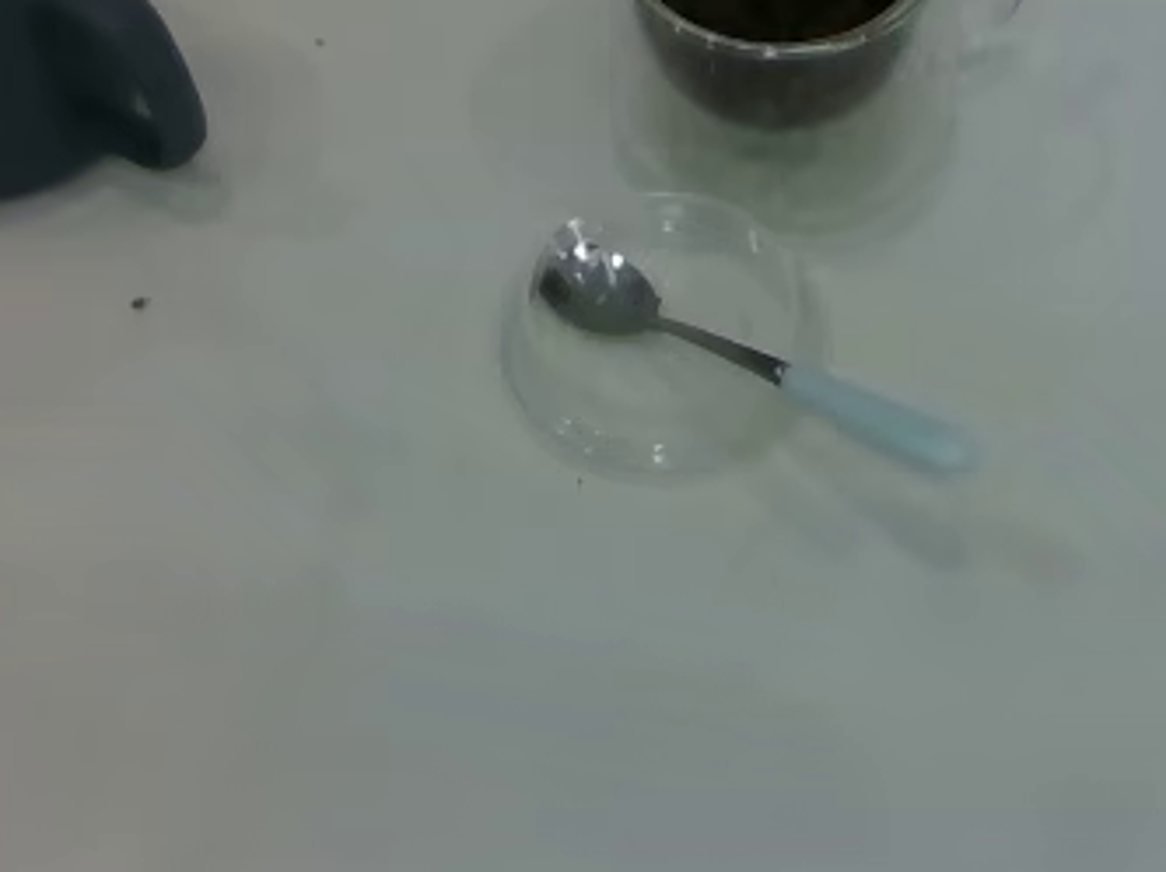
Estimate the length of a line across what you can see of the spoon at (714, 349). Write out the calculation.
Real span ≈ 12.5 cm
Opposite edges: (545, 256), (943, 476)
Span in pixels = √((943 − 545)² + (476 − 256)²) = 455 px
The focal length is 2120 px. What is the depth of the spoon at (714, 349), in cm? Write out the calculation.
Distance = focal length × real span / span in pixels = 2120 × 12.5 / 455 = 58.2 cm
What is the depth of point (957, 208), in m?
0.593
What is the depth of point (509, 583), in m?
0.526
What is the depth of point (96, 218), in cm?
57.8
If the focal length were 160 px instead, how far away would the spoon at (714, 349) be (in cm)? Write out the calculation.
Distance = focal length × real span / span in pixels = 160 × 12.5 / 455 = 4.4 cm
